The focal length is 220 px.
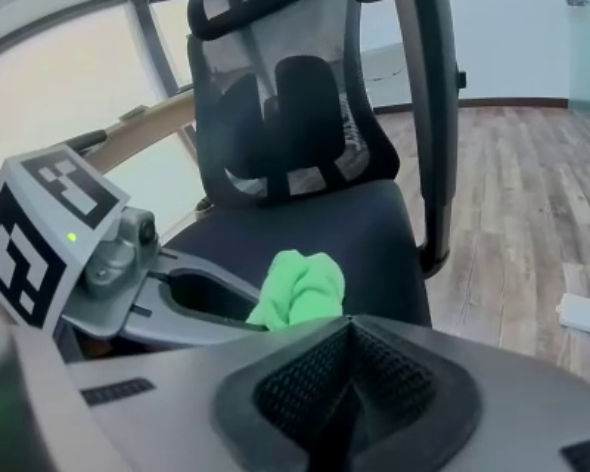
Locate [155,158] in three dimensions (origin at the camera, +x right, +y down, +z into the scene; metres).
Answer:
(-0.995, -0.507, 1.455)

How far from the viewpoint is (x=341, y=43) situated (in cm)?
33.4

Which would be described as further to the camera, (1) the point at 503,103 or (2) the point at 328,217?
(1) the point at 503,103

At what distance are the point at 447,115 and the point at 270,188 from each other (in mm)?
486

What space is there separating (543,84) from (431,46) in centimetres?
252.1

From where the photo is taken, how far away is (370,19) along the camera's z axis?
5.255ft

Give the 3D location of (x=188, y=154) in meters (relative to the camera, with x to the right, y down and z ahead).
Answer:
(-0.820, -0.586, 1.596)

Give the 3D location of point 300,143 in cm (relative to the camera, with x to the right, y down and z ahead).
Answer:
(0.6, -19.4, 45.1)

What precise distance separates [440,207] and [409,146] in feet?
4.92

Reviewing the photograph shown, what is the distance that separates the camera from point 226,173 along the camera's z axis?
0.55 m

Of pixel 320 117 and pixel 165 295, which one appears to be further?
pixel 320 117

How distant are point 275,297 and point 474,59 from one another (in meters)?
2.55

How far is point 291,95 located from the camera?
40.9 centimetres

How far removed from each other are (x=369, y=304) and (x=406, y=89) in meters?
2.50

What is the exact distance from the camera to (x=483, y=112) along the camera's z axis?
4.480ft

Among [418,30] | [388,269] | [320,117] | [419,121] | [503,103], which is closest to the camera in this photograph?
[418,30]

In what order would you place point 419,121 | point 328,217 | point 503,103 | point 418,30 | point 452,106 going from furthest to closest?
point 503,103 → point 328,217 → point 419,121 → point 452,106 → point 418,30

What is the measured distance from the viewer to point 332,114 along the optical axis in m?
0.39

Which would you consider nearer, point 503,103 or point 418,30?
point 418,30

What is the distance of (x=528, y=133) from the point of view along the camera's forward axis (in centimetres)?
88.6

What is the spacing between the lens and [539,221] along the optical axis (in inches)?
19.96

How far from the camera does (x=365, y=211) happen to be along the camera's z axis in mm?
281

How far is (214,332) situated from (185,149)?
5.852 feet
